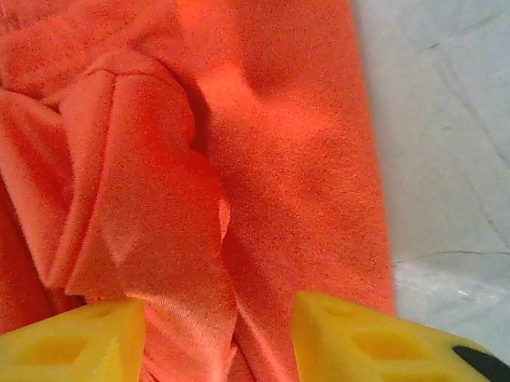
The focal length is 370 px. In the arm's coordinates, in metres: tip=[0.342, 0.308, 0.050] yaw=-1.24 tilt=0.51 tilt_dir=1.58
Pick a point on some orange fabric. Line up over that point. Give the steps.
Orange fabric: at (123, 102)
Spot straight below the gripper: (224, 301)
Offset right in the picture ≈ -0.030 m
Offset up in the picture ≈ 0.051 m
Picture right, in the arm's axes = (cos(yaw), sin(yaw)) = (cos(-1.24), sin(-1.24)) = (0.325, -0.946)
Picture up, in the arm's axes = (-sin(yaw), cos(yaw)) = (0.946, 0.325)
Move = offset right × picture right + offset up × picture up = -0.030 × (0.325, -0.946) + 0.051 × (0.946, 0.325) = (0.038, 0.045) m
New position = tip + move = (0.342, 0.308) + (0.038, 0.045) = (0.380, 0.353) m
Distance to move = √(0.038² + 0.045²) = 0.059 m
Lined up to begin with (within 0.02 m)? 0.059 ≥ 0.02, so no
